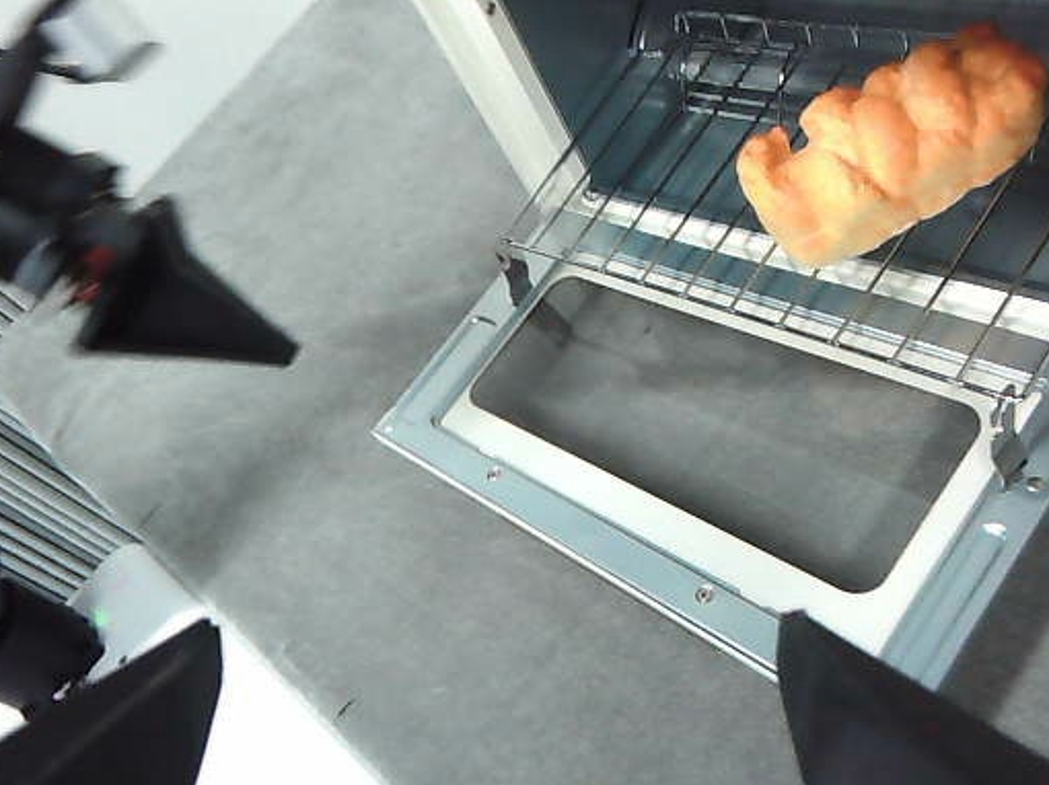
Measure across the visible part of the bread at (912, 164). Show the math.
True size ≈ 5.5 cm
Opposite edges: (867, 79), (939, 213)
Size in the image = sqrt((939 - 867)^2 + (213 - 79)^2) = 152 px
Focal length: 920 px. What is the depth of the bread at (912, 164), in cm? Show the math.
Depth = focal length * true size / size in the image = 920 * 5.5 / 152 = 33.3 cm
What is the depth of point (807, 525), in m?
0.396
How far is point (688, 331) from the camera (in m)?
0.479
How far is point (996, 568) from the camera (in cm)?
34.0
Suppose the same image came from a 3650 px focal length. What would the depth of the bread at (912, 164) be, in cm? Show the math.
Depth = focal length * true size / size in the image = 3650 * 5.5 / 152 = 132.1 cm
